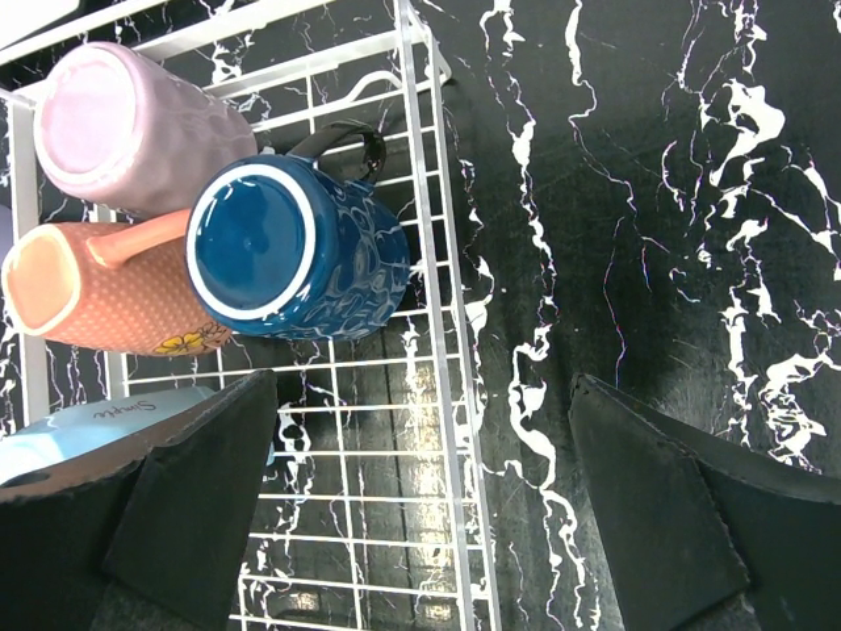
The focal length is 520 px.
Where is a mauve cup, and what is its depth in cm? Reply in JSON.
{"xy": [129, 138], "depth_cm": 25.3}
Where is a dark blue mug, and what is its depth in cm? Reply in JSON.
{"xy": [298, 257], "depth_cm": 22.0}
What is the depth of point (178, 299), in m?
0.282
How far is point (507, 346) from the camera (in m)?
0.320
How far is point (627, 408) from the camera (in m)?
0.112
